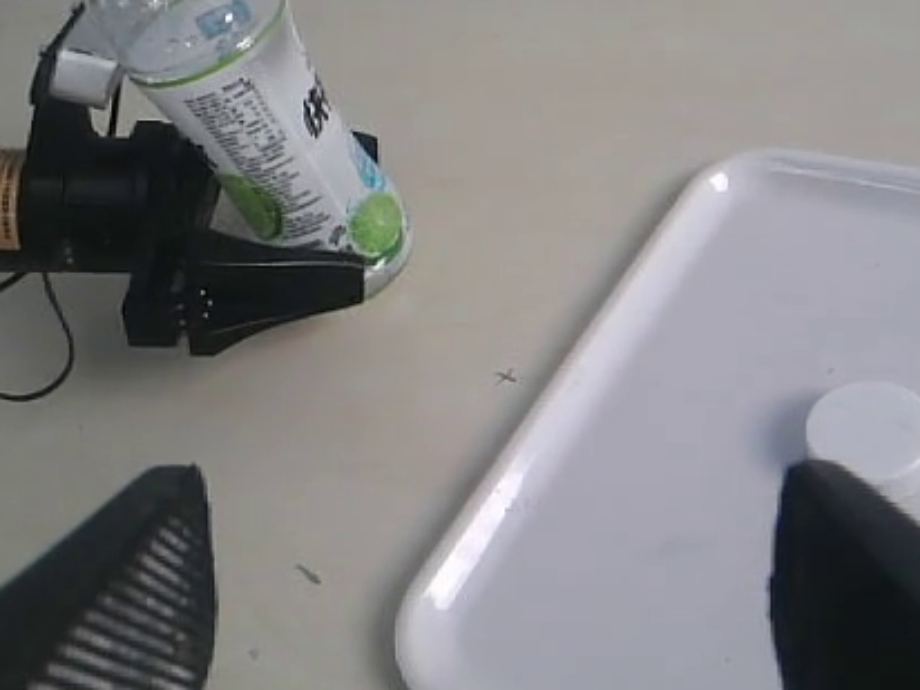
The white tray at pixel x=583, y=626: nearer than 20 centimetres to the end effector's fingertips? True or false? false
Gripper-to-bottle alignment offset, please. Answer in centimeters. left by 10.1, up by 0.9
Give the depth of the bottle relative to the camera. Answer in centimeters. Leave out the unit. 39.5
